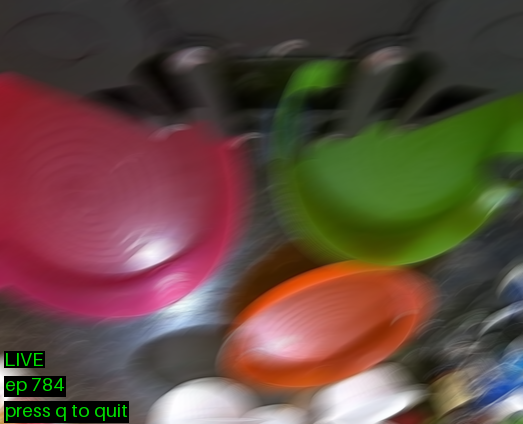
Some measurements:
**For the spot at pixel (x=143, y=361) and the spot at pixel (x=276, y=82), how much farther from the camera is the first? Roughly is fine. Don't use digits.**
Fourteen centimetres

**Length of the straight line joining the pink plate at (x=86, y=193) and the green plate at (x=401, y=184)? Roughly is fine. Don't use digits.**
Eighteen centimetres

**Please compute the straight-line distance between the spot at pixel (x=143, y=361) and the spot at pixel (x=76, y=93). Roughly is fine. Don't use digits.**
Twenty-nine centimetres

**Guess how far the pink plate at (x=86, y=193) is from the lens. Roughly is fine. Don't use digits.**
Seventeen centimetres

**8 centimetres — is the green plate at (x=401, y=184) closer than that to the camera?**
No

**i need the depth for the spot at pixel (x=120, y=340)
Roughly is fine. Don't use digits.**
Twenty-six centimetres

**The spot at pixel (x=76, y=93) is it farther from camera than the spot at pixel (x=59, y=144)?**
No

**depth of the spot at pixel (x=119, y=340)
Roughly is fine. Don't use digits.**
Twenty-six centimetres

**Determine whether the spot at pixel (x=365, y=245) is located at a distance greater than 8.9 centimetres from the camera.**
Yes

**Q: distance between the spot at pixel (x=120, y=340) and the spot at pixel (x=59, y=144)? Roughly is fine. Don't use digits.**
Nineteen centimetres

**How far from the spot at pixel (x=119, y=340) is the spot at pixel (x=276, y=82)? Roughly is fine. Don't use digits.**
Twenty-five centimetres

